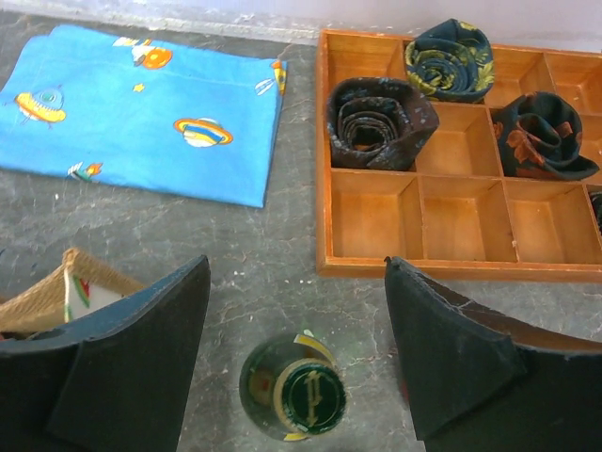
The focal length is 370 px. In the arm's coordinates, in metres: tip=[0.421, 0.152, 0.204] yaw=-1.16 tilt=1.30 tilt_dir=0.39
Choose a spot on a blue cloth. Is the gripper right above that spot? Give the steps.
Blue cloth: at (105, 108)
Where the gripper would land: (278, 332)
Error right in the image ≈ -0.183 m
Error up in the image ≈ 0.217 m
Image right, in the arm's axes = (cos(yaw), sin(yaw)) = (cos(-1.16), sin(-1.16)) = (0.399, -0.917)
Image up, in the arm's axes = (-sin(yaw), cos(yaw)) = (0.917, 0.399)
Move = error right * image right + error up * image up = -0.183 * (0.399, -0.917) + 0.217 * (0.917, 0.399) = (0.126, 0.254) m
Target = tip + move = (0.421, 0.152) + (0.126, 0.254) = (0.547, 0.406) m
Distance to move = sqrt(0.126^2 + 0.254^2) = 0.284 m
Lined up (within 0.02 m)? 0.284 >= 0.02, so no
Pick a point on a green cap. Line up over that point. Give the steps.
Green cap: at (310, 399)
Where the gripper would land: (278, 332)
Error right in the image ≈ 0.005 m
Error up in the image ≈ -0.048 m
Image right, in the arm's axes = (cos(yaw), sin(yaw)) = (cos(-1.16), sin(-1.16)) = (0.399, -0.917)
Image up, in the arm's axes = (-sin(yaw), cos(yaw)) = (0.917, 0.399)
Move = error right * image right + error up * image up = 0.005 * (0.399, -0.917) + (-0.048) * (0.917, 0.399) = (-0.042, -0.024) m
Target = tip + move = (0.421, 0.152) + (-0.042, -0.024) = (0.379, 0.128) m
Distance to move = sqrt((-0.042)^2 + (-0.024)^2) = 0.048 m
Lined up already (within 0.02 m)? 0.048 >= 0.02, so no
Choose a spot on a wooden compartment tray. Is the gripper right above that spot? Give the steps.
Wooden compartment tray: at (465, 221)
Where the gripper would land: (278, 332)
Error right in the image ≈ 0.188 m
Error up in the image ≈ 0.111 m
Image right, in the arm's axes = (cos(yaw), sin(yaw)) = (cos(-1.16), sin(-1.16)) = (0.399, -0.917)
Image up, in the arm's axes = (-sin(yaw), cos(yaw)) = (0.917, 0.399)
Move = error right * image right + error up * image up = 0.188 * (0.399, -0.917) + 0.111 * (0.917, 0.399) = (0.177, -0.128) m
Target = tip + move = (0.421, 0.152) + (0.177, -0.128) = (0.598, 0.024) m
Distance to move = sqrt(0.177^2 + (-0.128)^2) = 0.218 m
Lined up (within 0.02 m)? 0.218 >= 0.02, so no
